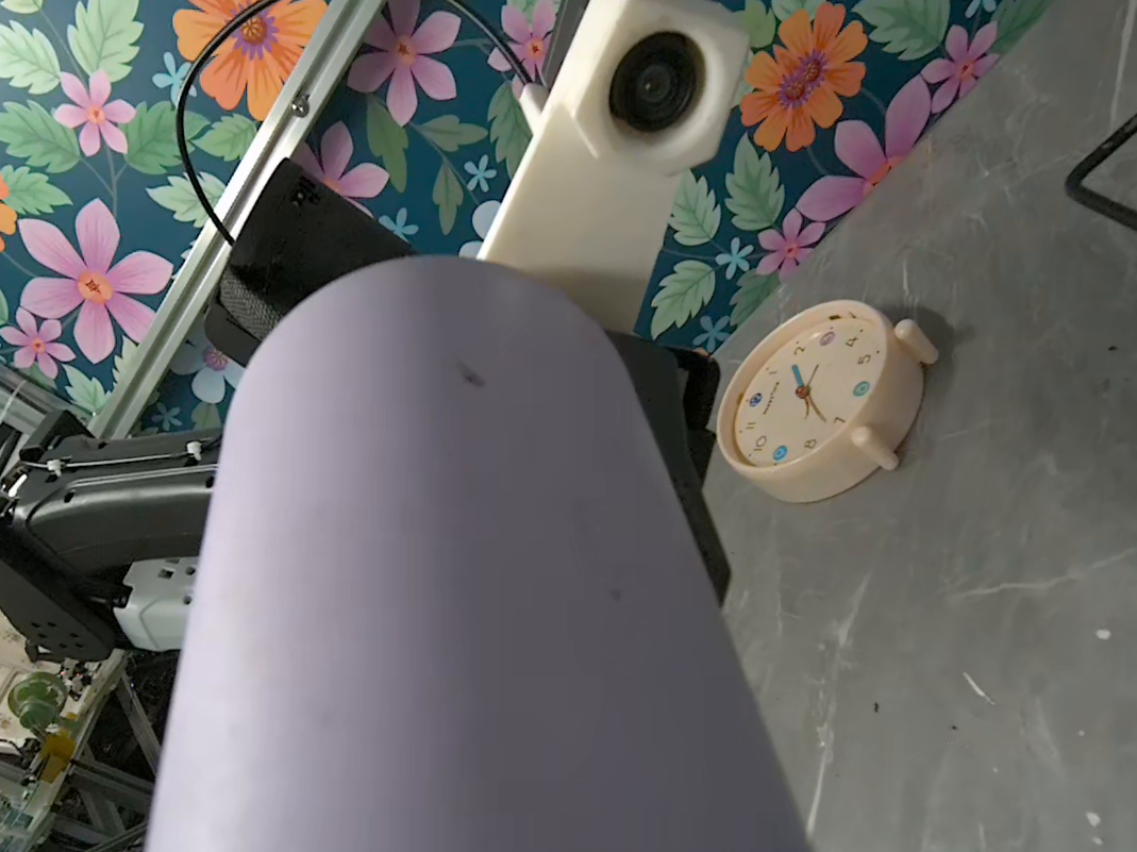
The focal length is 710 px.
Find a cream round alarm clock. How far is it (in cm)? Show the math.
Pixel: (824, 394)
Opposite edges: (783, 500), (859, 303)
Span in pixels = sqrt((859 - 783)^2 + (500 - 303)^2) = 211 px
Actual span: about 13.1 cm
Depth = focal length * actual span / span in pixels = 710 * 13.1 / 211 = 44.1 cm
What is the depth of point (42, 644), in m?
0.444
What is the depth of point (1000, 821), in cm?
29.4
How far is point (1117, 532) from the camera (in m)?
0.311
